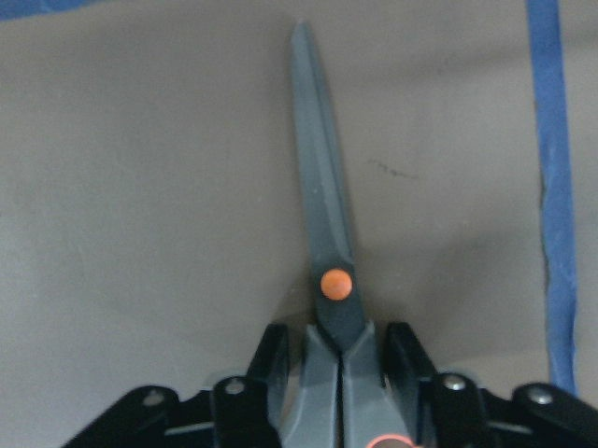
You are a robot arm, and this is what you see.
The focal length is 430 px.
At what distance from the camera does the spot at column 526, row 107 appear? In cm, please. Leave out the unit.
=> 14
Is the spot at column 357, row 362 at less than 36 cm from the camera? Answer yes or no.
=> Yes
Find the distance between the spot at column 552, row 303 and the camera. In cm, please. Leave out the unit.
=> 16
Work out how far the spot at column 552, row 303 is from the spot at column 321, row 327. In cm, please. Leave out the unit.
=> 8
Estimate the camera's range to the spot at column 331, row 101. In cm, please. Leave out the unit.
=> 14
